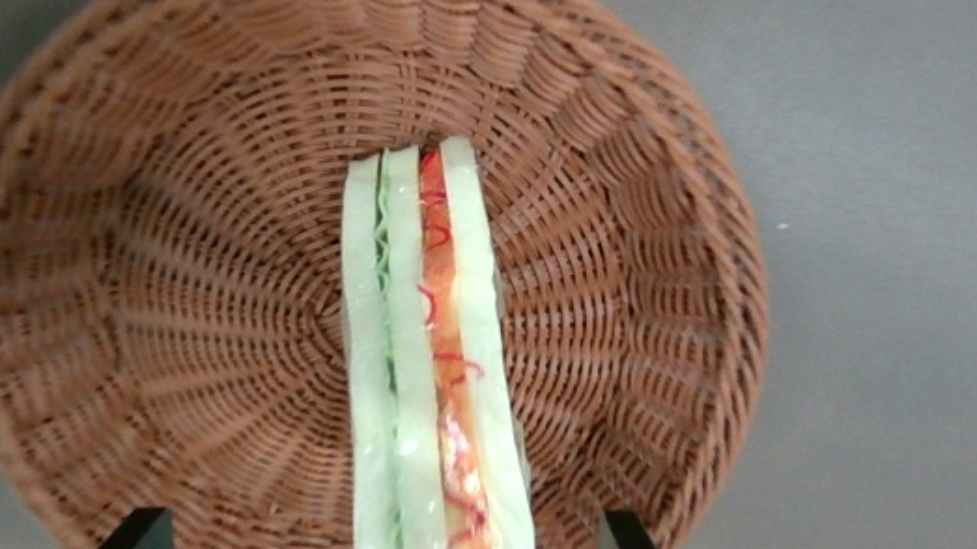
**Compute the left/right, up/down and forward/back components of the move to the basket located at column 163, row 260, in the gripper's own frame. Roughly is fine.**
Left by 10 centimeters, up by 4 centimeters, forward by 14 centimeters.

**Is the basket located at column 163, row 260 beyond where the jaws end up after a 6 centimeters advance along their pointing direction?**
Yes.

